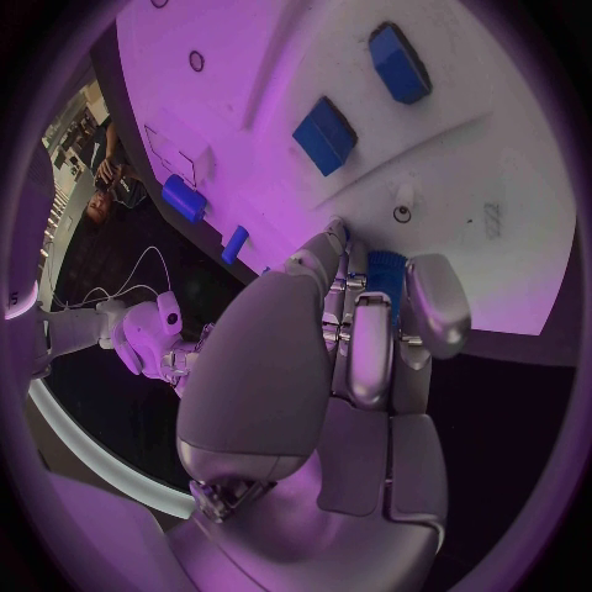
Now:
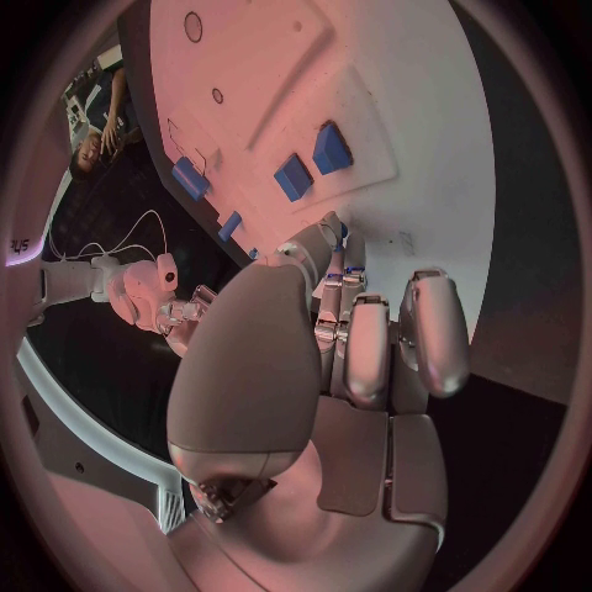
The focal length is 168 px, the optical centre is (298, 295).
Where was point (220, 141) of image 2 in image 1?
[208, 131]
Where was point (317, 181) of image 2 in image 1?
[364, 138]
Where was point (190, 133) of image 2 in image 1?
[170, 133]
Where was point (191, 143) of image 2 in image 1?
[175, 147]
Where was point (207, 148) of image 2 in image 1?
[194, 148]
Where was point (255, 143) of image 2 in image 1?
[256, 112]
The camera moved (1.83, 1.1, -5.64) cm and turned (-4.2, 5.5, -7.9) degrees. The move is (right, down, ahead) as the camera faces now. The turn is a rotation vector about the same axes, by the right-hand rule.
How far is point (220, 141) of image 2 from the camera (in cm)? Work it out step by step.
In image 1: (208, 131)
Lens distortion: too large to triangulate
Depth by eye ≈ 14.1 cm
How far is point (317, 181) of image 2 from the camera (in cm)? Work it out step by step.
In image 1: (364, 138)
Lens distortion: too large to triangulate
Depth by eye ≈ 12.0 cm
